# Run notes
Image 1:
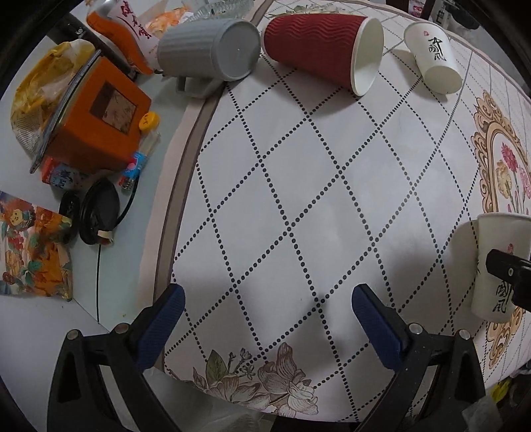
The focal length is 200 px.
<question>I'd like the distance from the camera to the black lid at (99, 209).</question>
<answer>200 millimetres.</answer>
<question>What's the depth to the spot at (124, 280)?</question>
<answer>195 millimetres.</answer>
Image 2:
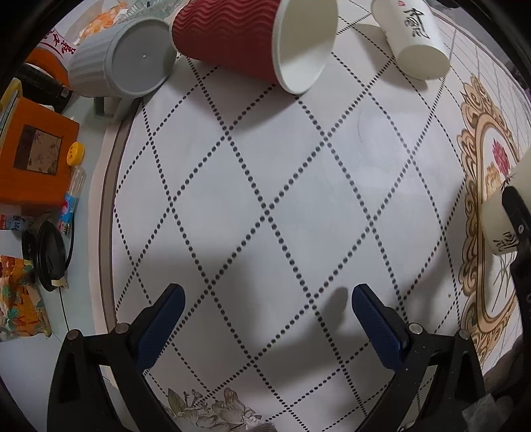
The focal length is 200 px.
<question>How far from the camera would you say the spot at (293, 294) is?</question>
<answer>114 millimetres.</answer>
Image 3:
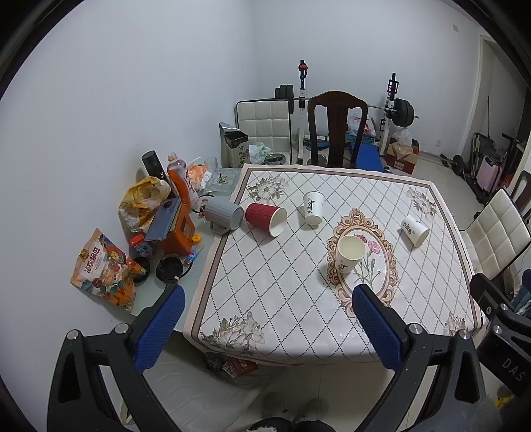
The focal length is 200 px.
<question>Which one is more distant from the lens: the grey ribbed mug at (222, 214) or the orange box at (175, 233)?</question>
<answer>The grey ribbed mug.</answer>
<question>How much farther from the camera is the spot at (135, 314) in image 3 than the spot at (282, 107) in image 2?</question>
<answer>339 millimetres.</answer>
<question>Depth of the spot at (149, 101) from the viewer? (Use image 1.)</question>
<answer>216 millimetres.</answer>
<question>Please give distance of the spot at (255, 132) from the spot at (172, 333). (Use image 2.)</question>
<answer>149 millimetres.</answer>
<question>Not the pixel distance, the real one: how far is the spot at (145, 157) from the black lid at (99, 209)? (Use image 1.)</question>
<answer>96 millimetres.</answer>
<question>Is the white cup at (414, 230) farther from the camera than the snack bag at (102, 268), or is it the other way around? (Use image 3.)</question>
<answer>The white cup.</answer>
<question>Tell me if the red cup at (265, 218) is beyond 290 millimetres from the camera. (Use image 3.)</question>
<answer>Yes.</answer>
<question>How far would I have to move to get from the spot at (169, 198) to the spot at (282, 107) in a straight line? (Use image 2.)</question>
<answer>95 millimetres.</answer>
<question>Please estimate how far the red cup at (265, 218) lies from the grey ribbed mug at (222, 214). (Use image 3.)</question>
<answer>129 millimetres.</answer>
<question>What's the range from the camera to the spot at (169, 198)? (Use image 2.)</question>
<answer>123 millimetres.</answer>
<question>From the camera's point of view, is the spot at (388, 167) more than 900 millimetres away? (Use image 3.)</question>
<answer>Yes.</answer>
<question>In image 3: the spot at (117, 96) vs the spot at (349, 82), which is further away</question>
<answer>The spot at (349, 82).</answer>
